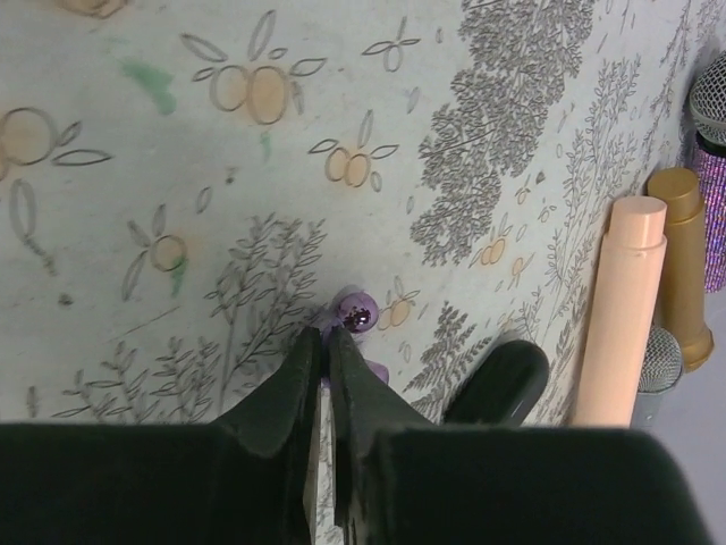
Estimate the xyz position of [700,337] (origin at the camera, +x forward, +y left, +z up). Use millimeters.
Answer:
(412, -272, -53)

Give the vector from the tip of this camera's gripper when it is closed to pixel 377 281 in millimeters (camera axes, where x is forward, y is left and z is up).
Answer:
(16, -16, 17)

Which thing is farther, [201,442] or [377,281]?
[377,281]

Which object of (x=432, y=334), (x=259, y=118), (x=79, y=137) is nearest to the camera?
(x=79, y=137)

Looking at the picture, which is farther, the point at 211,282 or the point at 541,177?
the point at 541,177

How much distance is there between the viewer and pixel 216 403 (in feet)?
0.44

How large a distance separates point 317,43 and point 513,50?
0.281ft

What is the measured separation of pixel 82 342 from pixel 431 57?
0.12 m

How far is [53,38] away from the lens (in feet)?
0.26

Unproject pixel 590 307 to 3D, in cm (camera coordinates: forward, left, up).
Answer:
(32.5, -14.6, -2.2)

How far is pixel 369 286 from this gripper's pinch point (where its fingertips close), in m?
0.03

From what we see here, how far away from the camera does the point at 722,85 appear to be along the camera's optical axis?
0.28 m

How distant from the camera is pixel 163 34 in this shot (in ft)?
0.30

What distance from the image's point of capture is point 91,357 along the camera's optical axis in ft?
0.34

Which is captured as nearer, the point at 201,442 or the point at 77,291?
the point at 201,442

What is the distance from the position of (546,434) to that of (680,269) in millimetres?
367

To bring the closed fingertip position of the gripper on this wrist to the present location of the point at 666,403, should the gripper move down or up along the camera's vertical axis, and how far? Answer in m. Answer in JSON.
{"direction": "down", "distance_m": 0.116}

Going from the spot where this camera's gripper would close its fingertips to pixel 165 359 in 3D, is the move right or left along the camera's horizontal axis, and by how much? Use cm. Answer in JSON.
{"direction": "left", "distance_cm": 3.8}

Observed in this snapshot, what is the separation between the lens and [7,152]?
81 millimetres

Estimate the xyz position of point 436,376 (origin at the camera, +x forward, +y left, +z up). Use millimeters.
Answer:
(217, -32, -45)

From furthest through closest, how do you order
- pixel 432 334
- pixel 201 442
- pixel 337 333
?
1. pixel 432 334
2. pixel 337 333
3. pixel 201 442

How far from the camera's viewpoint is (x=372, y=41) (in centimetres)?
12.8

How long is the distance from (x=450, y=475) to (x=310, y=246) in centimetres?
11.1

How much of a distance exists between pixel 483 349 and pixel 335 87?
0.16 meters

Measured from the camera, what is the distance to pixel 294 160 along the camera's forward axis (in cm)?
12.4

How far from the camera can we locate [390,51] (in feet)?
0.44

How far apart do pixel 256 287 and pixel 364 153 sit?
49mm
